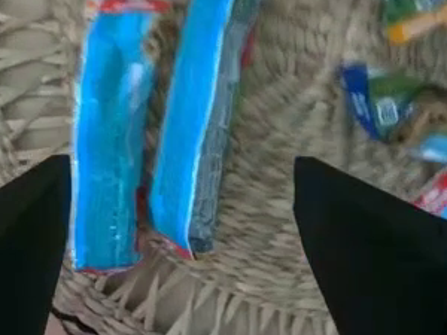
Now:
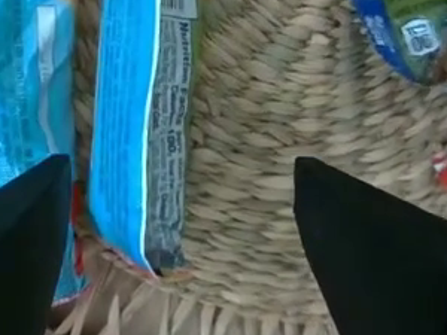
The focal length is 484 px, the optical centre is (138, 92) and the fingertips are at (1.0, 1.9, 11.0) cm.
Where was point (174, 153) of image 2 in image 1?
[214, 171]
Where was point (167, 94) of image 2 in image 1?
[214, 132]
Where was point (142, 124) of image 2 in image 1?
[195, 149]
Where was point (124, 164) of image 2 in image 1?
[179, 175]
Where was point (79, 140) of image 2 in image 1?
[145, 157]
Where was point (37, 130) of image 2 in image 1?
[123, 145]
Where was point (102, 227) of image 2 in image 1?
[156, 219]
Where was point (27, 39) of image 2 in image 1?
[123, 83]
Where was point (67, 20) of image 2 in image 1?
[149, 74]
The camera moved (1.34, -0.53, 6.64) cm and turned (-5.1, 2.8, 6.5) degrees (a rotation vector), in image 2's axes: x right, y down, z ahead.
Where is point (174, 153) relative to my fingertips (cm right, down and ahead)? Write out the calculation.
In image 1: (214, 171)
Lens distortion: small
Without the rotation = (214, 171) rotated by (5.1, -2.8, -6.5) degrees = (195, 119)
Parallax in y = 119 - 153 = -34 px
Pixels from centre = 119 - 92 = 27 px
Depth = (focal length * move down - pixels from centre * move ahead) / parallax = (484 * (-0.53) - 27 * 6.64) / (-34) = (-256.52 - 179.28) / (-34) = -435.8 / (-34) = 12.8 cm
Right of the camera = (x - centre x) * depth / focal length = (174 - 138) * 12.8 / 484 = 1.0 cm
Down from the camera = (y - centre y) * depth / focal length = (153 - 92) * 12.8 / 484 = 1.6 cm
From the fingertips = (right, down, depth) - fingertips = (1.0, 1.6, 12.8) - (1.0, 1.9, 11.0) = (0.0, -0.3, 1.8) cm
If I closed now, would that point be between the fingertips? no
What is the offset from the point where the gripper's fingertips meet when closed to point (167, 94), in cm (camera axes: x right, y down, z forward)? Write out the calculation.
In image 1: (214, 132)
Lens distortion: small
Without the rotation = (214, 132) rotated by (5.1, -2.8, -6.5) degrees = (191, 81)
Parallax in x = 191 - 167 = 24 px
Pixels from centre = 191 - 138 = 53 px
Depth = (focal length * move right - pixels from centre * move ahead) / parallax = (484 * 1.34 - 53 * 6.64) / 24 = (648.56 - 351.92) / 24 = 296.64 / 24 = 12.4 cm
Right of the camera = (x - centre x) * depth / focal length = (167 - 138) * 12.4 / 484 = 0.7 cm
Down from the camera = (y - centre y) * depth / focal length = (94 - 92) * 12.4 / 484 = 0.1 cm
From the fingertips = (right, down, depth) - fingertips = (0.7, 0.1, 12.4) - (1.0, 1.9, 11.0) = (-0.3, -1.8, 1.4) cm
If I closed now, would that point be between the fingertips? no
